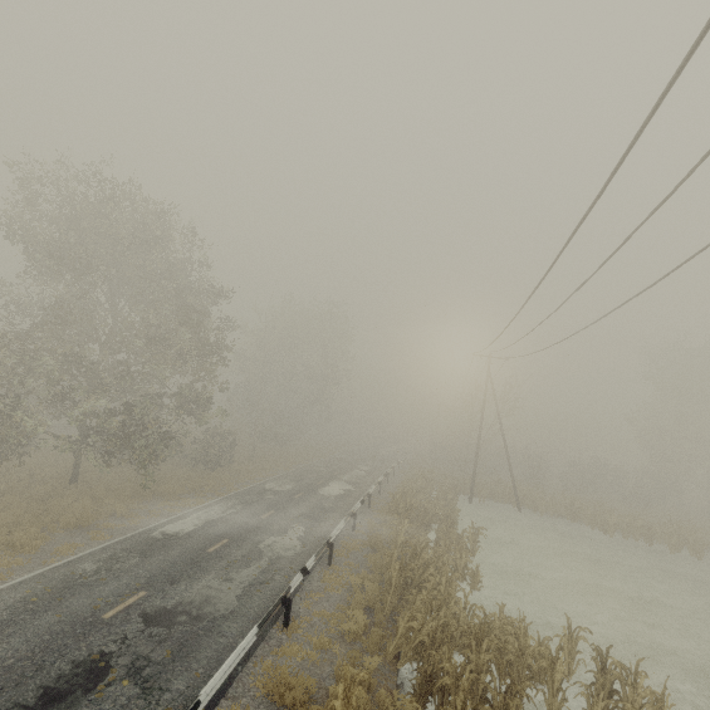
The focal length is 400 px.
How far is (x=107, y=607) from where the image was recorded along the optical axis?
10798mm

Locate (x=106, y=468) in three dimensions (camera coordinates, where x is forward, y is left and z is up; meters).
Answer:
(20.21, 12.55, -5.71)

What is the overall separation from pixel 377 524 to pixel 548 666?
13217 millimetres

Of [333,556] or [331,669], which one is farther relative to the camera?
[333,556]

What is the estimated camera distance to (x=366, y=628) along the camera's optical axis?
11996 mm

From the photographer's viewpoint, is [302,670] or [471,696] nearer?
[471,696]

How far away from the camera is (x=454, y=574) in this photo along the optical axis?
13830mm

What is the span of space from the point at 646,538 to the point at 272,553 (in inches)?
1000

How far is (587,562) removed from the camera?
23.0 meters

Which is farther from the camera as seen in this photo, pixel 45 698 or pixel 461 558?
pixel 461 558

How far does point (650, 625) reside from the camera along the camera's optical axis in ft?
53.8

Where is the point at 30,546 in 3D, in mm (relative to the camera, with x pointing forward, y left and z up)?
(14133, 11392, -6714)

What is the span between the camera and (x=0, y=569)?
12.5 m

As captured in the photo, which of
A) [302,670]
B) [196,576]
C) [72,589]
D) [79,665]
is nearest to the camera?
[79,665]

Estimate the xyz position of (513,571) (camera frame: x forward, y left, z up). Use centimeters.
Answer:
(2030, -775, -1064)

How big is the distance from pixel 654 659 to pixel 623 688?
5.83 m

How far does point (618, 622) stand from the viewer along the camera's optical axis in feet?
53.3

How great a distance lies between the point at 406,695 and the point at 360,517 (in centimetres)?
1469

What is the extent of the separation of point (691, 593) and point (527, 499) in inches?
548

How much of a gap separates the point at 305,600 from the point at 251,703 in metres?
4.51

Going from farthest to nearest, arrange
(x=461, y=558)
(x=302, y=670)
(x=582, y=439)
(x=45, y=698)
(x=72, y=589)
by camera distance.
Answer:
1. (x=582, y=439)
2. (x=461, y=558)
3. (x=72, y=589)
4. (x=302, y=670)
5. (x=45, y=698)

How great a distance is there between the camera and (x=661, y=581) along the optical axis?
21388 millimetres
